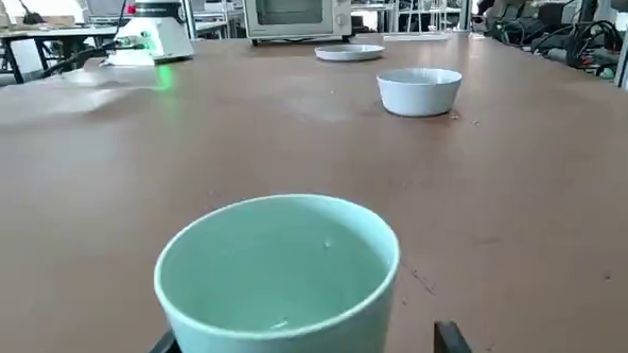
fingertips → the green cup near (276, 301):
20 millimetres.
